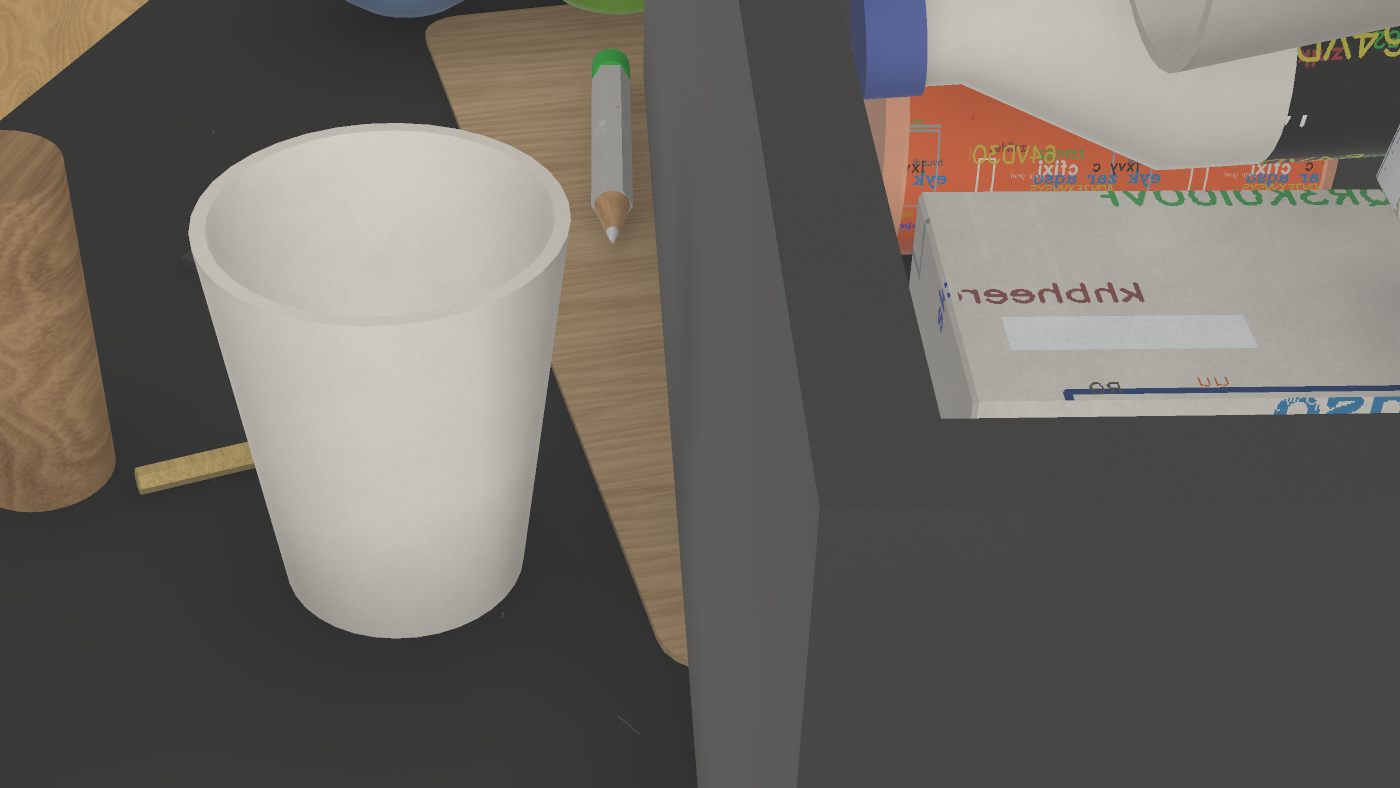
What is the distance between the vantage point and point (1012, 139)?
0.499 meters

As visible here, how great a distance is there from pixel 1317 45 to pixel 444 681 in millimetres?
219

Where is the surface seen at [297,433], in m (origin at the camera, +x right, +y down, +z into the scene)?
(-0.075, 0.007, 0.397)

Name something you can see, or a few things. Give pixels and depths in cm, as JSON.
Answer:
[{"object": "pencil", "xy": [611, 140], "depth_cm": 57.3}]

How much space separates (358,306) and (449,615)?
68 mm

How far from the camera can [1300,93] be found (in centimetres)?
43.9

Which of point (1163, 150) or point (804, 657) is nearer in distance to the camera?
point (804, 657)

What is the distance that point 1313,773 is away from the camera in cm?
23.1

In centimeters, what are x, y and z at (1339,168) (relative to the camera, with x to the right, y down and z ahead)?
(17.7, -6.2, 58.7)

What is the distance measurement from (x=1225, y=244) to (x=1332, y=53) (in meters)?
0.079

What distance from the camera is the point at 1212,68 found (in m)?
0.435

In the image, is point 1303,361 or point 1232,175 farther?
point 1232,175

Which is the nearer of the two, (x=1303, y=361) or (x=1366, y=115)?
(x=1303, y=361)

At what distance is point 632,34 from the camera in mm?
644

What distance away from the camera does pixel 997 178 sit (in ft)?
1.651

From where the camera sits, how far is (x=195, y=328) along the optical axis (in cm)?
51.9

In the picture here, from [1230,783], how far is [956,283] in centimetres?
15.0

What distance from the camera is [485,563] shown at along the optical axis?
1.410 feet
